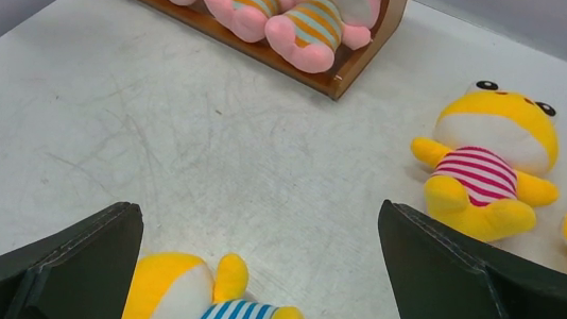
Operator: Is the yellow toy located at (x=492, y=149) left or right of the gripper, and by how much?
Robot: right by 9.4 inches
Operator: Tell me if the pink toy located at (x=331, y=16) is further right than the fingers. Answer yes or no.
Robot: yes
Operator: How much reach is still needed along the approach axis to get level with the yellow toy located at (x=492, y=149)?
Robot: 7.6 inches
Operator: How far ahead of your fingertips is the pink toy located at (x=331, y=16), counting only the way the gripper faces?
Robot: 15.0 inches
